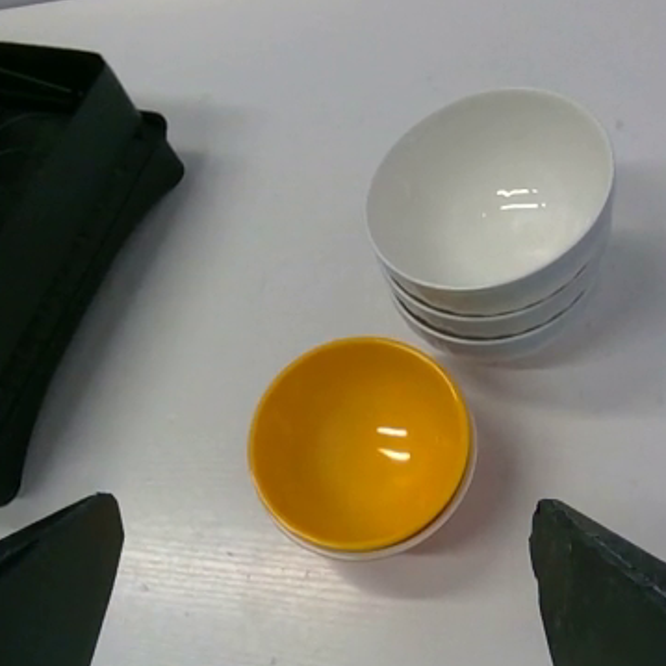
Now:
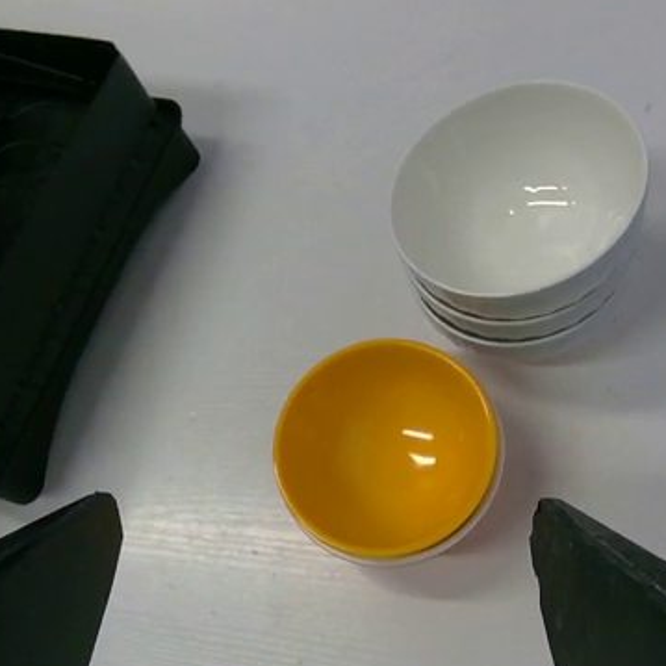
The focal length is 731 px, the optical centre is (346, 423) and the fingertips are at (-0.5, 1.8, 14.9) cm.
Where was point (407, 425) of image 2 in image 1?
[381, 422]
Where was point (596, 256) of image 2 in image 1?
[564, 251]
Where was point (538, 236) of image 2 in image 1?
[511, 238]
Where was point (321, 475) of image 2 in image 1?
[297, 471]
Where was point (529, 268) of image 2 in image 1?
[502, 266]
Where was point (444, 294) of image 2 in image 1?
[417, 289]
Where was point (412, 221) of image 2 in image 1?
[387, 222]
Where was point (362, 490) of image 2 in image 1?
[337, 487]
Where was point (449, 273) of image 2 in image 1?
[422, 269]
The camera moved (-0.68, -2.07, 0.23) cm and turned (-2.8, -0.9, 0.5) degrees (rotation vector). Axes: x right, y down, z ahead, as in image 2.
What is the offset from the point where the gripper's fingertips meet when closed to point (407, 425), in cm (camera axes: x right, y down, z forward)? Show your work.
In image 1: (381, 422)
Lens distortion: small
With the camera's turn undone = (381, 422) rotated by (2.8, 0.9, -0.5) degrees = (392, 386)
Disparity in y = 386 − 425 = -39 px
Pixels from centre = 386 − 423 = -37 px
Depth = (focal length × move down − pixels from centre × move ahead) ÷ disparity = (731 × (-2.07) − (-37) × 0.23) ÷ (-39) = (-1513.17 − (-8.51)) ÷ (-39) = -1504.66 ÷ (-39) = 38.6 cm
Right of the camera = (x − centre x) × depth ÷ focal length = (407 − 346) × 38.6 ÷ 731 = 3.2 cm
Down from the camera = (y − centre y) × depth ÷ focal length = (425 − 423) × 38.6 ÷ 731 = 0.1 cm
From the fingertips = (right, down, depth) − fingertips = (3.2, 0.1, 38.6) − (-0.5, 1.8, 14.9) = (3.7, -1.7, 23.7) cm
Would closing now pinch that exact spot? no
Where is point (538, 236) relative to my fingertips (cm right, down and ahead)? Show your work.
In image 1: (511, 238)
Lens distortion: small
With the camera's turn undone = (511, 238) rotated by (2.8, 0.9, -0.5) degrees = (524, 197)
Disparity in y = 197 − 236 = -39 px
Pixels from centre = 197 − 423 = -226 px
Depth = (focal length × move down − pixels from centre × move ahead) ÷ disparity = (731 × (-2.07) − (-226) × 0.23) ÷ (-39) = (-1513.17 − (-51.98)) ÷ (-39) = -1461.19 ÷ (-39) = 37.5 cm
Right of the camera = (x − centre x) × depth ÷ focal length = (538 − 346) × 37.5 ÷ 731 = 9.8 cm
Down from the camera = (y − centre y) × depth ÷ focal length = (236 − 423) × 37.5 ÷ 731 = -9.6 cm
From the fingertips = (right, down, depth) − fingertips = (9.8, -9.6, 37.5) − (-0.5, 1.8, 14.9) = (10.3, -11.4, 22.6) cm
Would closing now pinch that exact spot? no
